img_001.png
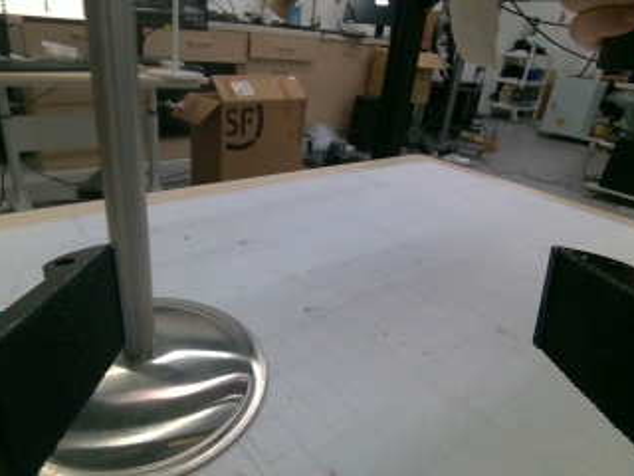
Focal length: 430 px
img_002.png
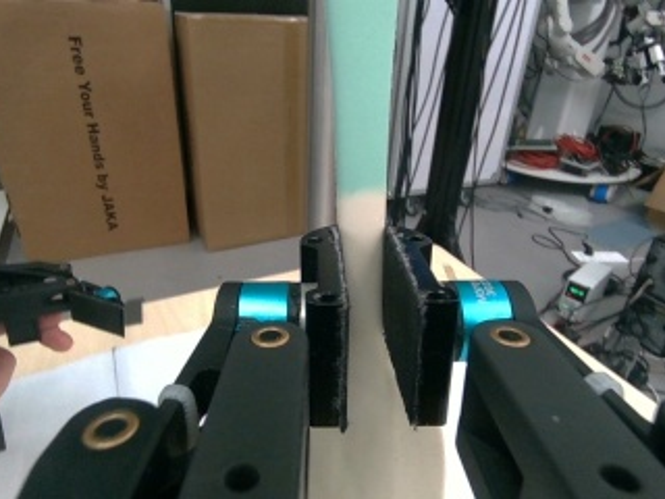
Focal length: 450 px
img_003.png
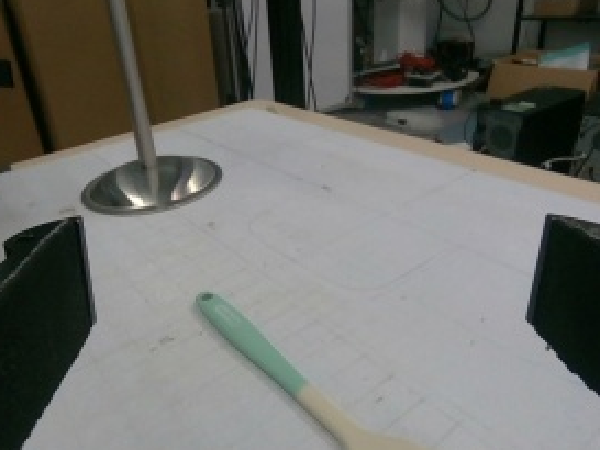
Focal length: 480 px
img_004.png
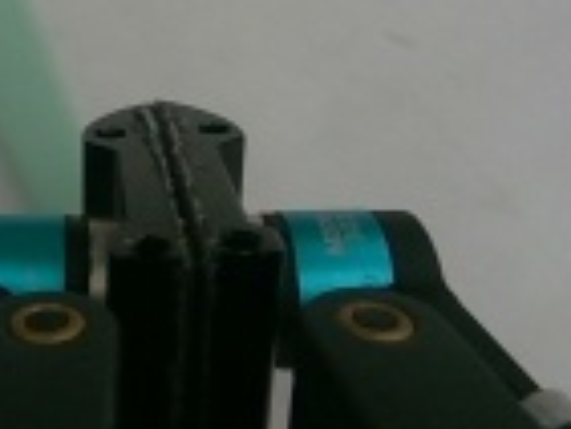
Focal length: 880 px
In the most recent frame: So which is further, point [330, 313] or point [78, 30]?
Point [78, 30].

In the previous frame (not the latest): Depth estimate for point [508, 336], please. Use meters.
0.27 m.

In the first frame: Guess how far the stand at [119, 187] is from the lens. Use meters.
0.19 m.

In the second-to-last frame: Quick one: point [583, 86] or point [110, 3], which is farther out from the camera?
Point [583, 86].

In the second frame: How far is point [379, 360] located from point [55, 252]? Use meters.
1.93 m.

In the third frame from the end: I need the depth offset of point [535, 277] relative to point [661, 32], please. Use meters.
-0.56 m.

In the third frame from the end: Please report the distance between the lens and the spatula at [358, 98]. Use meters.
0.09 m.

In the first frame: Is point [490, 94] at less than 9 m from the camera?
Yes.

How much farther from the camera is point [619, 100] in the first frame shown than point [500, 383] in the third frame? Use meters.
3.90 m.

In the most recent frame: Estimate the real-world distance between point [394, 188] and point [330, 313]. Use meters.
0.07 m.

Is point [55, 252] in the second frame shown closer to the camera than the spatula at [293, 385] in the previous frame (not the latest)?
No.

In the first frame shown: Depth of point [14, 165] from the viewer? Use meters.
1.66 m.

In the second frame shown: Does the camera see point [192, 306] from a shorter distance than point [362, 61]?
No.

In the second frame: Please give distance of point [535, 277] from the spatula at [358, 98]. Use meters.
1.93 m.

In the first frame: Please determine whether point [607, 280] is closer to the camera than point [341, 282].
Yes.

